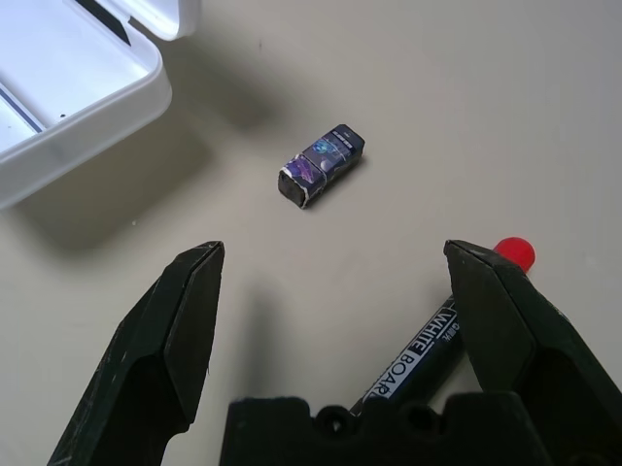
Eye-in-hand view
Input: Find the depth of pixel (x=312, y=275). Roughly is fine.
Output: 16cm
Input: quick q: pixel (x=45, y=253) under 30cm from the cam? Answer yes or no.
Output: yes
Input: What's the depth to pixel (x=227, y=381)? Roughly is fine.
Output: 14cm
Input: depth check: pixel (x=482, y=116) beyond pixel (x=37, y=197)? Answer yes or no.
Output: yes
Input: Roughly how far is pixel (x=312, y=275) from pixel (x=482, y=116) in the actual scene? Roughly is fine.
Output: 13cm
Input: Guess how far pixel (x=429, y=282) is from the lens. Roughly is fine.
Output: 16cm
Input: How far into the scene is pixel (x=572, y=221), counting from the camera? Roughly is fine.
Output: 18cm
